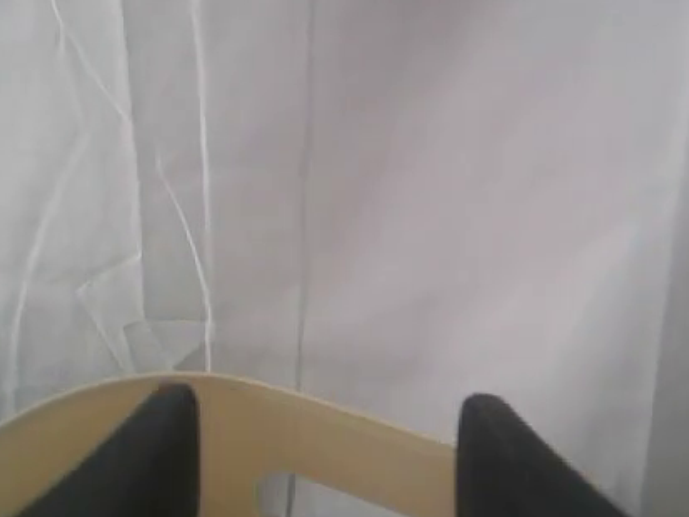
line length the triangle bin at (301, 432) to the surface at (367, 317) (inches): 4.8
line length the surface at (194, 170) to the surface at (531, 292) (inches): 6.8
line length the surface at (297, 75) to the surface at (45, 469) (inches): 7.7
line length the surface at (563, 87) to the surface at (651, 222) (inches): 2.3
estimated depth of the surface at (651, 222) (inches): 11.9
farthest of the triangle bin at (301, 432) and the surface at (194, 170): surface at (194, 170)
